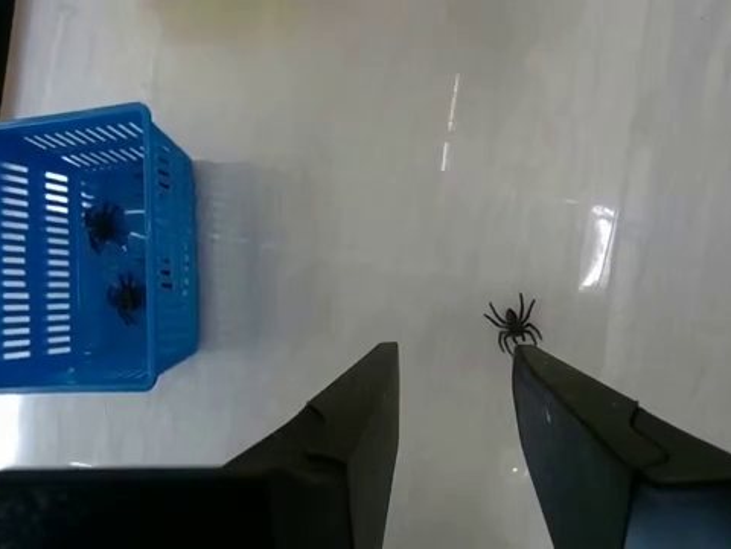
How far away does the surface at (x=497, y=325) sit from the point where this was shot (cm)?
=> 26.9 cm
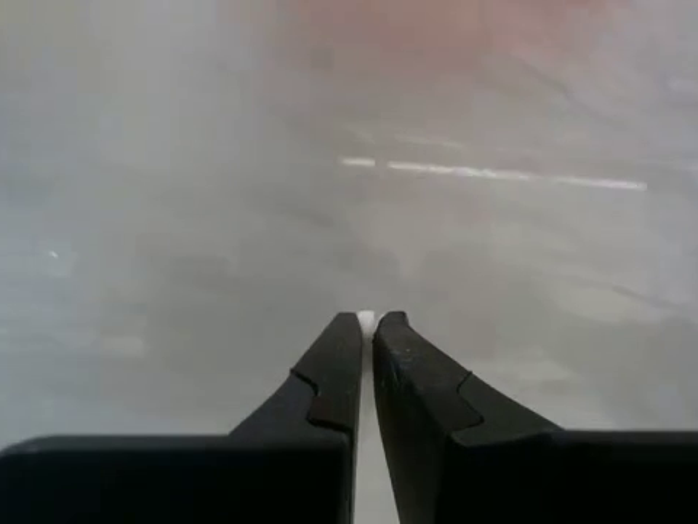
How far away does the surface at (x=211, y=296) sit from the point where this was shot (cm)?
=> 13.9 cm
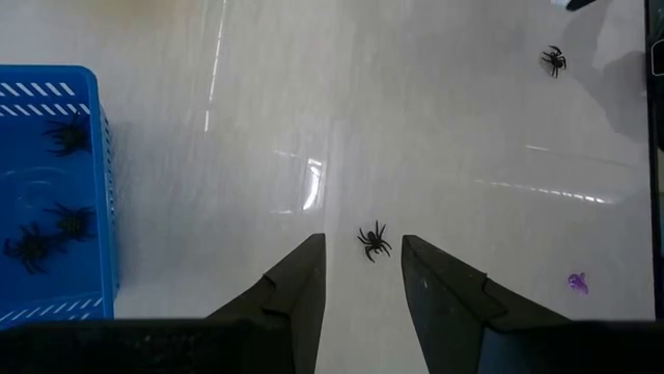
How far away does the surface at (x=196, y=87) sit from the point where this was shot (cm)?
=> 26.3 cm
